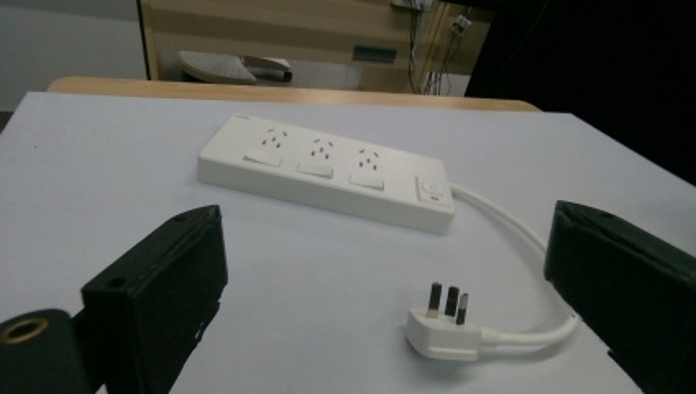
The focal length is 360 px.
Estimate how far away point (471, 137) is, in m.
0.486
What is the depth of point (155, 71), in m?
1.283
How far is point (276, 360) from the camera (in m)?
0.192
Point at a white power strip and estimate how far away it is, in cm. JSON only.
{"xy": [274, 160], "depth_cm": 29.4}
